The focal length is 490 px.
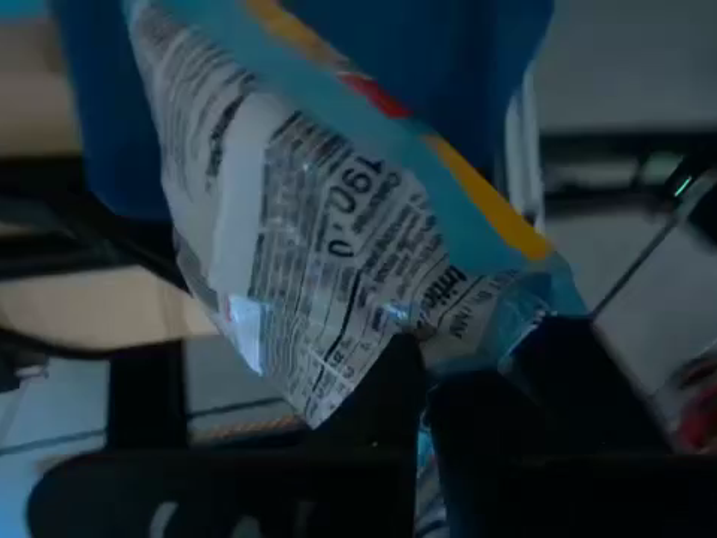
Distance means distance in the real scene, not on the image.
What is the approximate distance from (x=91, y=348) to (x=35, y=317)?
0.187 ft

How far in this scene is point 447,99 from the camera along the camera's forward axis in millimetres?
263

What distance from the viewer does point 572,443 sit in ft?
0.196

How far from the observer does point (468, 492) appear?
7.0 cm

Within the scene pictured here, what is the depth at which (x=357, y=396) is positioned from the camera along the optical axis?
0.240 feet

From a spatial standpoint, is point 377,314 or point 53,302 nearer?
point 377,314

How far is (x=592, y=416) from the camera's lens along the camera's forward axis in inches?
7.94

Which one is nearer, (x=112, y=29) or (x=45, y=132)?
(x=112, y=29)

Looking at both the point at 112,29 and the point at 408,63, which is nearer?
the point at 112,29

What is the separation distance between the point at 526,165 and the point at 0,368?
14.54 inches

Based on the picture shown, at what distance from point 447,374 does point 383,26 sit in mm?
218

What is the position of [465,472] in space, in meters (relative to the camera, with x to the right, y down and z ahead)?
(0.016, 0.030, 0.071)

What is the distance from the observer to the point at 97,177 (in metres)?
0.225

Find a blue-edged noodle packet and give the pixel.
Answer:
(350, 254)

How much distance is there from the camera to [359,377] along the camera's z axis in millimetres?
114

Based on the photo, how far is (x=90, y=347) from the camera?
375 mm

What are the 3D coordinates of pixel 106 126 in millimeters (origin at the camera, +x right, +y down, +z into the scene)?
(-114, -65, 225)

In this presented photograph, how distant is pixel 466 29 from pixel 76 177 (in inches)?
8.52
